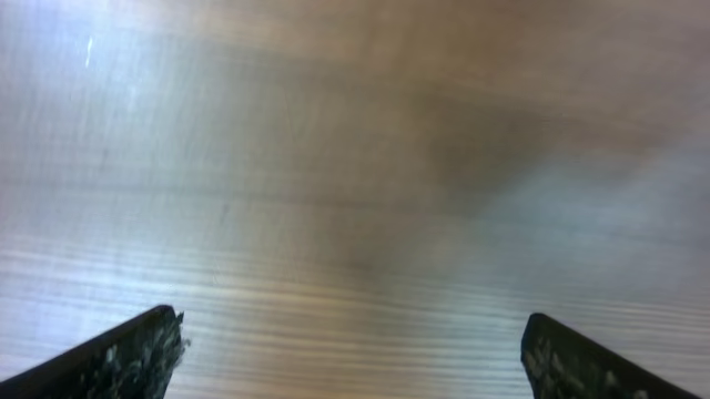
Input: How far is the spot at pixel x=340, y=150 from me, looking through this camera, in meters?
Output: About 0.210 meters.
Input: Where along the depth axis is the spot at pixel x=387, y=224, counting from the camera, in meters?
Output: About 0.226 meters.
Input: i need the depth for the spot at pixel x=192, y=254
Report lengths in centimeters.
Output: About 21.3 centimeters.
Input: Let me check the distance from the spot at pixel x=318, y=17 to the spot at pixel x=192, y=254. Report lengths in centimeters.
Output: About 15.3 centimeters.
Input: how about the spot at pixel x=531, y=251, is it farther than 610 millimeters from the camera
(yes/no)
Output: No.
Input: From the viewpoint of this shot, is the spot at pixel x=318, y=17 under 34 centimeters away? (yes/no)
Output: Yes.
